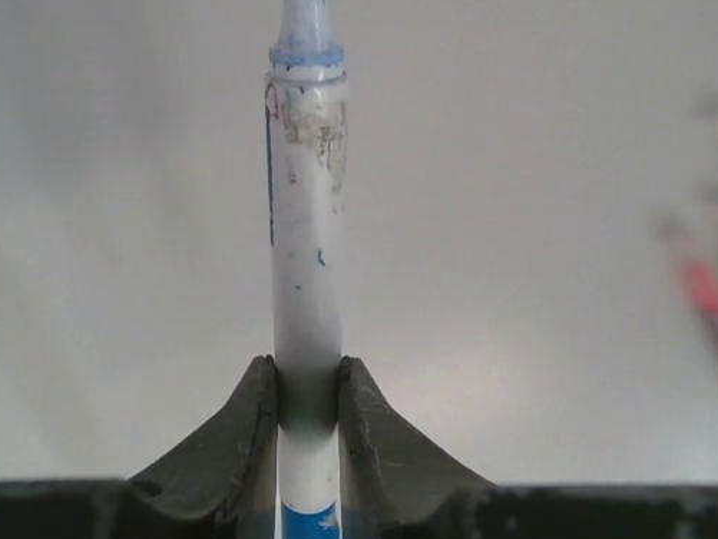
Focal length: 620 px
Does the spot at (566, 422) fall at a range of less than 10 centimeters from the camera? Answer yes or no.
No
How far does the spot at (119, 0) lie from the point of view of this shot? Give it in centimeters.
21.0 centimeters
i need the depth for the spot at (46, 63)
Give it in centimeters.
20.8 centimeters
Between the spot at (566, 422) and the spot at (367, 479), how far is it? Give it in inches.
9.2 inches
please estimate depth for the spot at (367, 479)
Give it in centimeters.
7.7 centimeters
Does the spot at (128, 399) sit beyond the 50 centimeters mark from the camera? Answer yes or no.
No
